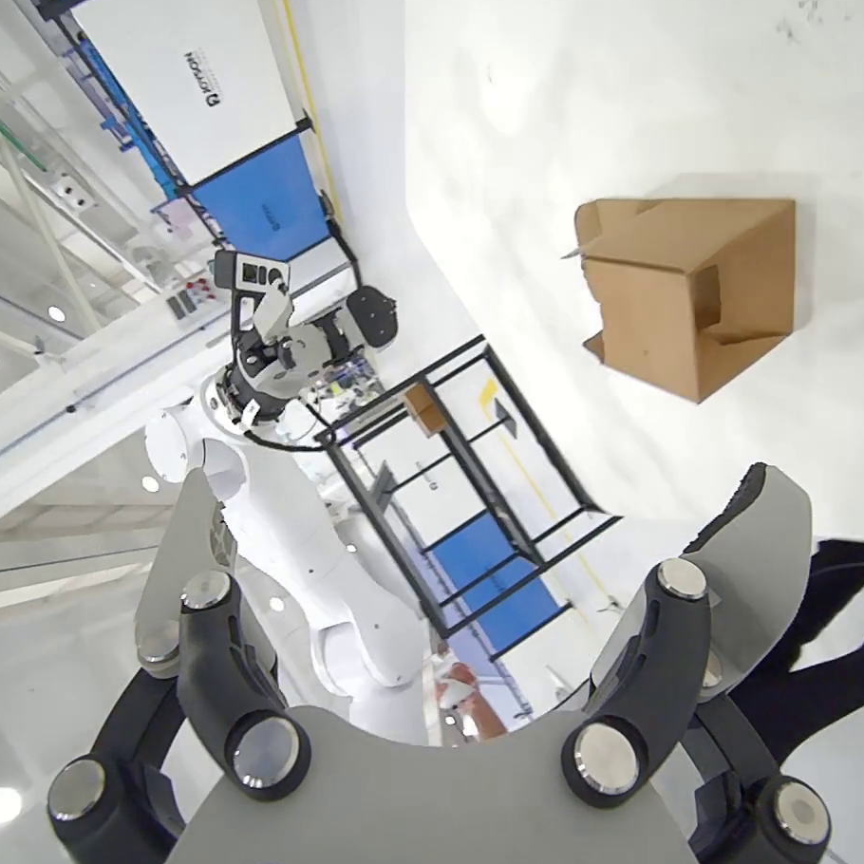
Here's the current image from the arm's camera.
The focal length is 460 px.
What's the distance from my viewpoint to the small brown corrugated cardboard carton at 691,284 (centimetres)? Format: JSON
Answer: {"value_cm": 22.2}
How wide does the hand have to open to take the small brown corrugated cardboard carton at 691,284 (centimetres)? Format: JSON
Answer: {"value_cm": 11.6}
